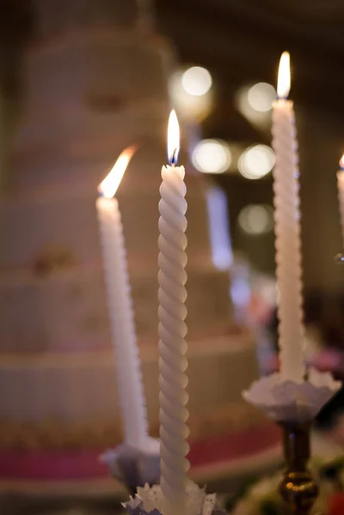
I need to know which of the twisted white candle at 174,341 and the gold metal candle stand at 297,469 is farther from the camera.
the gold metal candle stand
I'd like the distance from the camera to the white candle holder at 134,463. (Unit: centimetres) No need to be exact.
75 cm
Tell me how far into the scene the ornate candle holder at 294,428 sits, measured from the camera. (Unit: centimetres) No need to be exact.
76 cm
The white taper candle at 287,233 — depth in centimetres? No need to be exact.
75 cm
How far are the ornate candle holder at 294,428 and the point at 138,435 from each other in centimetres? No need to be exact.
13 cm
